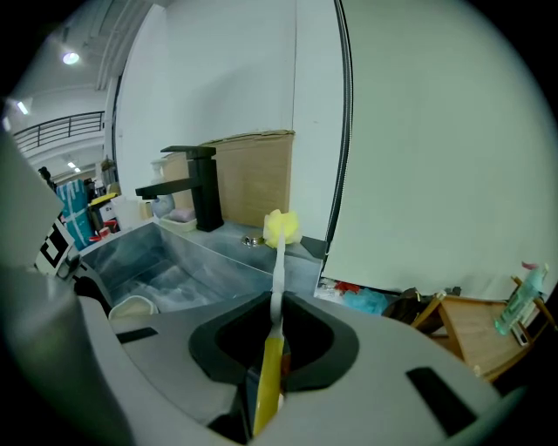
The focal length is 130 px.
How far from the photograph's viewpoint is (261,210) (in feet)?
0.996

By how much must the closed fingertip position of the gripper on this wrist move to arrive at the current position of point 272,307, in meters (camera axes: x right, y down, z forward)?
(0.002, 0.012, -0.010)

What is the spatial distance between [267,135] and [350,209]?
1.115 ft

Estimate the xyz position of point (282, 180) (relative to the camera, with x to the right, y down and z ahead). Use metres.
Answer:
(0.007, -0.096, 0.261)

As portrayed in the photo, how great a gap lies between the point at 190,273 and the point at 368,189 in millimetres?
578

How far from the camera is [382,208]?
0.369 m

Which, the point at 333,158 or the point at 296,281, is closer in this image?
the point at 296,281

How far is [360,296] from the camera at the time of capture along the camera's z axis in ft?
1.604

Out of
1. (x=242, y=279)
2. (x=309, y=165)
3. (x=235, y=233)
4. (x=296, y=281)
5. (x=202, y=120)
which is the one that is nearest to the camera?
(x=296, y=281)

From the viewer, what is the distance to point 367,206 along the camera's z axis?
0.383 metres

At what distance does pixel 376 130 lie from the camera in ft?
0.933

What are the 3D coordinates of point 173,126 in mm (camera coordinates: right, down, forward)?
(-431, -410, 370)

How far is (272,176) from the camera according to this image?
0.868 feet

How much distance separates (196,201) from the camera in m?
0.246

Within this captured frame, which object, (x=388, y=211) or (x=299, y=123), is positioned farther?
(x=388, y=211)

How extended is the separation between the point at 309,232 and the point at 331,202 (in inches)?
3.25

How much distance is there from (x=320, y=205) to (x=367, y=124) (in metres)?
0.316

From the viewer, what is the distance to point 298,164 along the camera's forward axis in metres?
0.246

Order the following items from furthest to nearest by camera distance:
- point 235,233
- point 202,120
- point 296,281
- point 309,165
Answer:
point 202,120, point 235,233, point 309,165, point 296,281

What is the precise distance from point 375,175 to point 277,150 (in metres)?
0.315

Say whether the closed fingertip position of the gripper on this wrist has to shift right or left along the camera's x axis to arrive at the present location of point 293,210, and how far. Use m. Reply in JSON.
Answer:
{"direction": "right", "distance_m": 0.039}

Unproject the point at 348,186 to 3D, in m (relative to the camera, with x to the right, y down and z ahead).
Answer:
(0.224, -0.130, 0.384)

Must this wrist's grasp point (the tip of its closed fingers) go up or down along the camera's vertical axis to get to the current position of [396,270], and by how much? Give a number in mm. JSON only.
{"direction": "down", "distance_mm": 126}

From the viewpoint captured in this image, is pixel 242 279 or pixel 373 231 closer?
pixel 242 279

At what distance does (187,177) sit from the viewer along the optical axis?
38.0 centimetres

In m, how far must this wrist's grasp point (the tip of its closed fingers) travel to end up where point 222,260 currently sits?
0.129

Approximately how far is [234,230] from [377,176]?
437 mm
